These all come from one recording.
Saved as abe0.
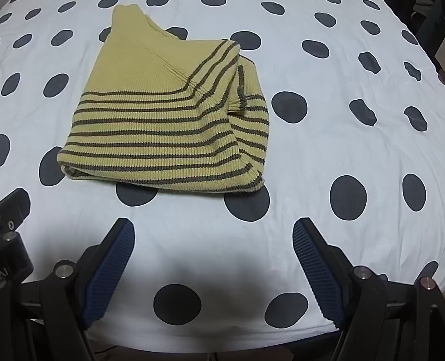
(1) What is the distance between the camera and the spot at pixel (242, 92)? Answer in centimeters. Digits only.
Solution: 31.0
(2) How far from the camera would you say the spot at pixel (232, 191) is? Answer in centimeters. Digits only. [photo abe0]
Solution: 29.1
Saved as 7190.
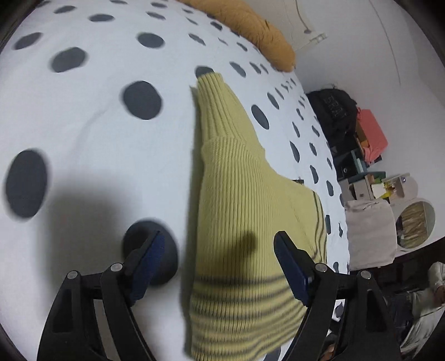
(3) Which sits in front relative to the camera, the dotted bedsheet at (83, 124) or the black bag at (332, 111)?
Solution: dotted bedsheet
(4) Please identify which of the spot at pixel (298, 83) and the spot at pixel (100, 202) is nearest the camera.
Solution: spot at pixel (100, 202)
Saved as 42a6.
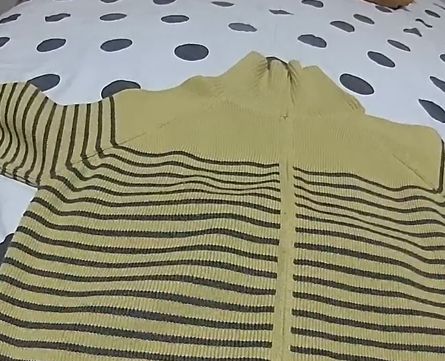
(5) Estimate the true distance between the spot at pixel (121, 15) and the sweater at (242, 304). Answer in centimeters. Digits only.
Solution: 73.9
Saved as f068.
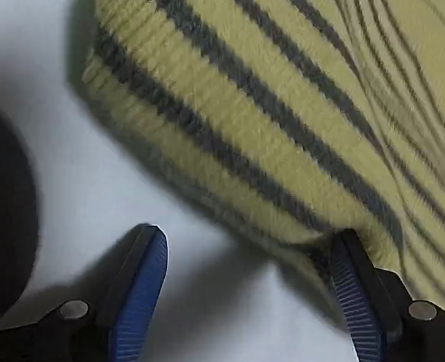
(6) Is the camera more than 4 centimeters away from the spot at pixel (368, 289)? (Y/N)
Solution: Y
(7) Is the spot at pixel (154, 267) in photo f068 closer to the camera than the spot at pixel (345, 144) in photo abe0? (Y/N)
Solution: Y
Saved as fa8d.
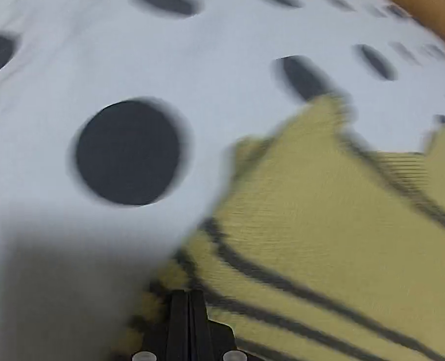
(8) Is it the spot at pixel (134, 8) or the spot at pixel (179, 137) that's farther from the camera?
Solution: spot at pixel (134, 8)
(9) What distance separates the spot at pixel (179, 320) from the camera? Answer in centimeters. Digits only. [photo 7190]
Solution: 11.6
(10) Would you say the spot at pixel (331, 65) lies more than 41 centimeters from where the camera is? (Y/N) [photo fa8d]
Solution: N
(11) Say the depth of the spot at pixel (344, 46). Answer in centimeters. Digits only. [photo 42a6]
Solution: 73.4
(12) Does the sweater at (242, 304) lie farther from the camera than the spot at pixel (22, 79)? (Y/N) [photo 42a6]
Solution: N
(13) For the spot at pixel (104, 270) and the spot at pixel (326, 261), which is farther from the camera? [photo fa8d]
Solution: spot at pixel (326, 261)
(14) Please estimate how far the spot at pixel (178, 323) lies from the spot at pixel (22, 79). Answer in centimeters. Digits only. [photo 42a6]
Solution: 51.7
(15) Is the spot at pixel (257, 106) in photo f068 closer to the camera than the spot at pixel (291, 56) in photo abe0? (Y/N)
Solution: Y
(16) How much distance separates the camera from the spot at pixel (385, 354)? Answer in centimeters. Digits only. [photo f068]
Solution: 6.7
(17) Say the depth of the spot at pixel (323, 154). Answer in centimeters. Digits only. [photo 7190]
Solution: 65.2
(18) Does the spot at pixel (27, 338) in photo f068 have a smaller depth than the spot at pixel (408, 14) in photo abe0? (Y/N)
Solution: Y
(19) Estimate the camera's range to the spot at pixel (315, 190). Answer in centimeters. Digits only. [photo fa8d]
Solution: 14.5
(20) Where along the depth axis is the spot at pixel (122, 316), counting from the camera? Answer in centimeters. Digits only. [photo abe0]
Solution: 27.8
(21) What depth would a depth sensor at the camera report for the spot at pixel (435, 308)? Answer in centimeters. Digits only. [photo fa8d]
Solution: 13.3
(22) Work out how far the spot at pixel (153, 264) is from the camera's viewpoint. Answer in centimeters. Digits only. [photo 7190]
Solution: 8.5
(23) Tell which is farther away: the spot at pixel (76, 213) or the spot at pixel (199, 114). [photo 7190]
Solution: spot at pixel (199, 114)
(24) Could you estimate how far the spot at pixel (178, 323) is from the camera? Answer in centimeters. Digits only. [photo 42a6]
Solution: 28.6
